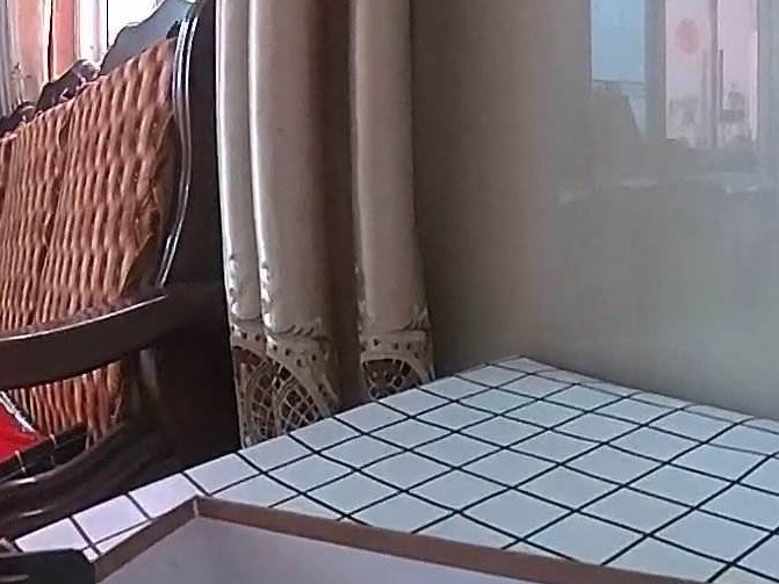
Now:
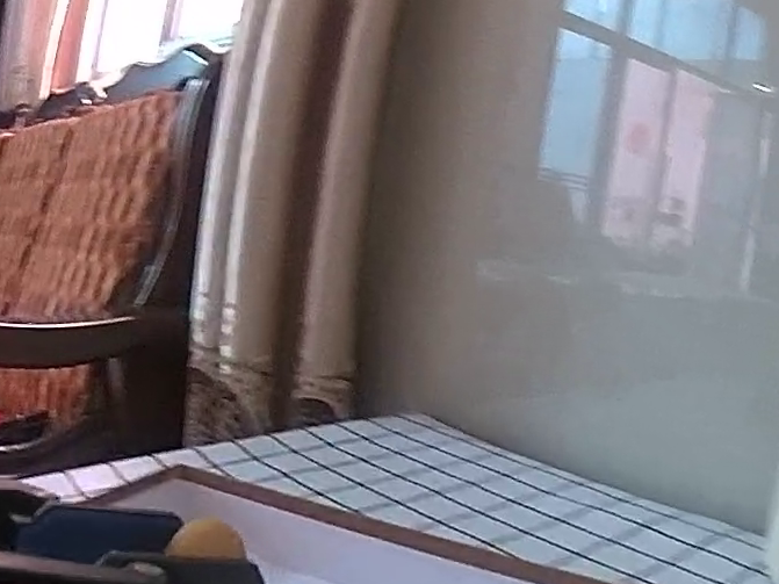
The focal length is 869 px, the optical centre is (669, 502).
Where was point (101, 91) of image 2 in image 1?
[96, 64]
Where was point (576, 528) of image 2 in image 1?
[759, 492]
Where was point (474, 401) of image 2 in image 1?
[583, 333]
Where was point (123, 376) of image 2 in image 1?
[156, 370]
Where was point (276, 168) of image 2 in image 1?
[293, 93]
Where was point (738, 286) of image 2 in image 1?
out of view
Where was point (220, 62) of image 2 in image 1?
out of view
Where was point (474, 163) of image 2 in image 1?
[537, 45]
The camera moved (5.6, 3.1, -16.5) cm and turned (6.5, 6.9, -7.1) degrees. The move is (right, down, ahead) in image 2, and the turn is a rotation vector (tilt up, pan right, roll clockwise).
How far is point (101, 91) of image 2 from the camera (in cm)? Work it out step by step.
In image 1: (96, 64)
Lens distortion: too large to triangulate
Estimated depth ≈ 115.8 cm
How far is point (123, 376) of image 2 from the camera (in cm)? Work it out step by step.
In image 1: (156, 370)
Lens distortion: too large to triangulate
Estimated depth ≈ 86.7 cm
